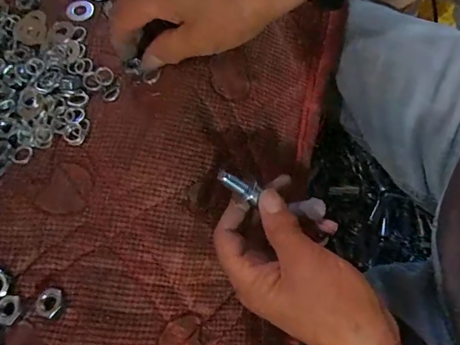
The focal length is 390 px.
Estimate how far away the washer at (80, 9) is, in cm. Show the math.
Opposite edges: (65, 11), (94, 11)
Actual size: about 2.2 cm
Apparent size = 94 - 65 = 29 px
Depth = focal length * actual size / apparent size = 390 * 2.2 / 29 = 29.6 cm
